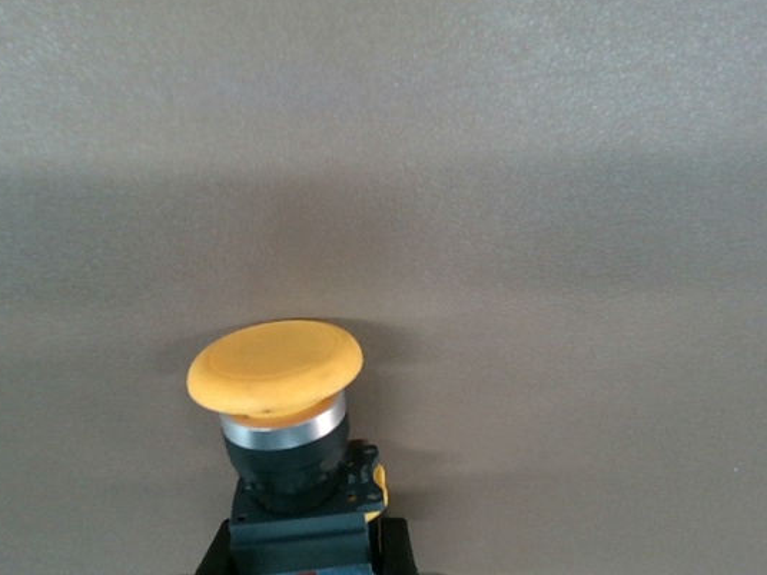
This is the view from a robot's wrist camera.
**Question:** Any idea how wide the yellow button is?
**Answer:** ~0.037 metres

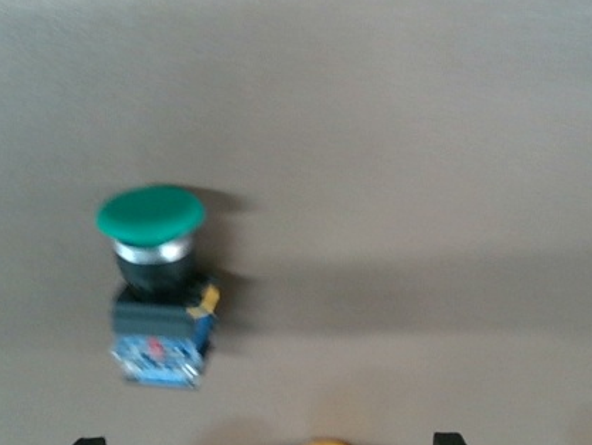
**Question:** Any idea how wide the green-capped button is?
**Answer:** ~0.038 metres

